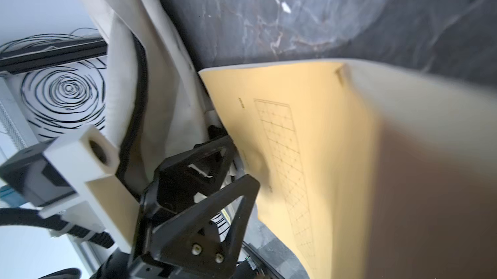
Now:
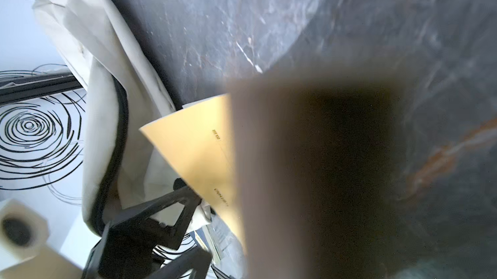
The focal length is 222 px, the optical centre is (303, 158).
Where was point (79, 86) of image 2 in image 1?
[111, 51]
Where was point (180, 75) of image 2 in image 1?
[200, 30]
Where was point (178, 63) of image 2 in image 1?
[198, 16]
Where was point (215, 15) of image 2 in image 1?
out of view
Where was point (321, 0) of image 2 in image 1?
out of view
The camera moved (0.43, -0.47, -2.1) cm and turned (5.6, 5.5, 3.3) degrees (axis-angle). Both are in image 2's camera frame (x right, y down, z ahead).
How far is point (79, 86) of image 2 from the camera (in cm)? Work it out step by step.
In image 1: (111, 51)
Lens distortion: small, but non-square pixels can throw off triangulation
Depth by eye ≈ 73.1 cm
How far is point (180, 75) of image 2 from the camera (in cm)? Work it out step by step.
In image 1: (200, 30)
Lens distortion: small, but non-square pixels can throw off triangulation
Depth by eye ≈ 21.8 cm
